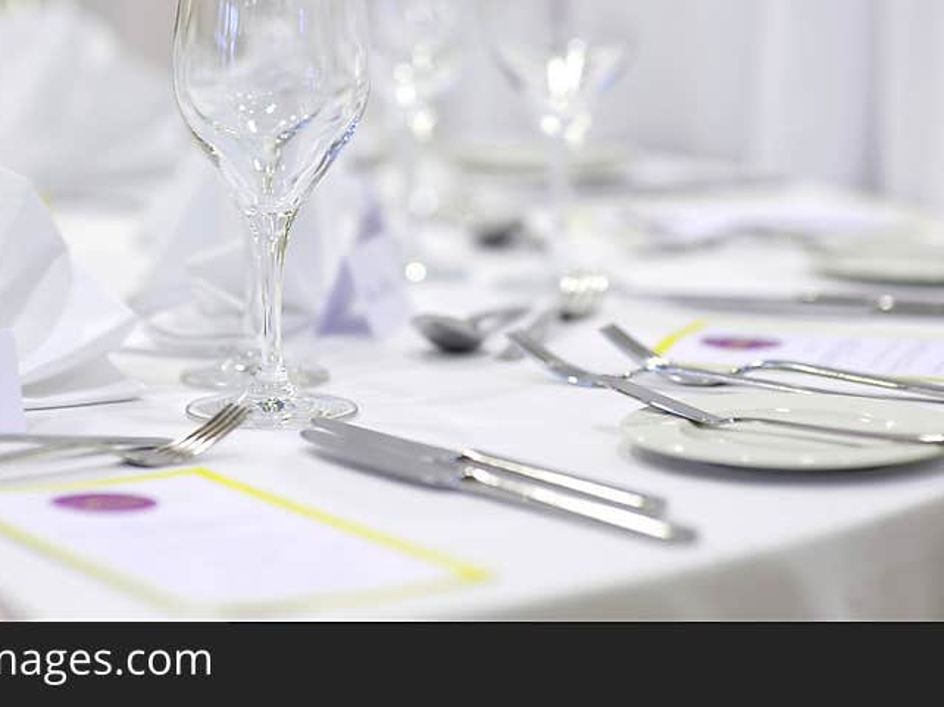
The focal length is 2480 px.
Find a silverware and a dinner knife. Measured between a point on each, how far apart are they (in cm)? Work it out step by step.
Silverware: pixel (696, 410), depth ~ 100.4 cm
Dinner knife: pixel (493, 487), depth ~ 92.1 cm
Gap in the image plane ~ 8.9 cm
Depth gap = 100.4 - 92.1 = 8.3 cm
Total distance = sqrt(gap in the image plane**2 + depth gap**2) = sqrt(8.9**2 + 8.3**2) = 12.2 cm
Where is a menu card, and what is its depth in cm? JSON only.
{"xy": [209, 543], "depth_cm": 86.8}
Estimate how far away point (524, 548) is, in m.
0.860
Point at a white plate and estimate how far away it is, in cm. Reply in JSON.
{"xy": [785, 438], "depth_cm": 96.8}
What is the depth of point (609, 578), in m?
0.830
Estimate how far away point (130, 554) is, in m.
0.855
